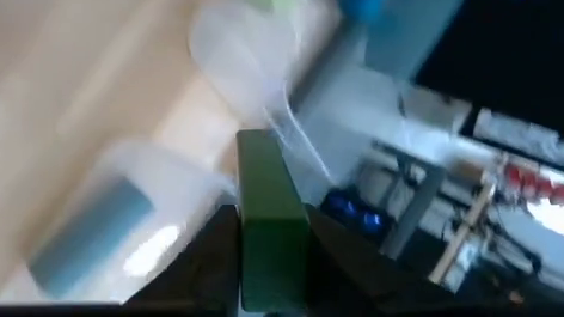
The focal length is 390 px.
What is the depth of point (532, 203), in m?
4.001
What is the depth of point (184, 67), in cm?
23.9
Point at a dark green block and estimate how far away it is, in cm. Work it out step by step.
Position in the image: (274, 215)
Edges: (241, 221), (307, 219)
Span in the image = sqrt((307 - 241)^2 + (221 - 219)^2) = 66 px
True span: about 1.5 cm
Distance from the camera = focal length * true span / span in the image = 390 * 1.5 / 66 = 8.9 cm
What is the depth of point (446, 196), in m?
3.995
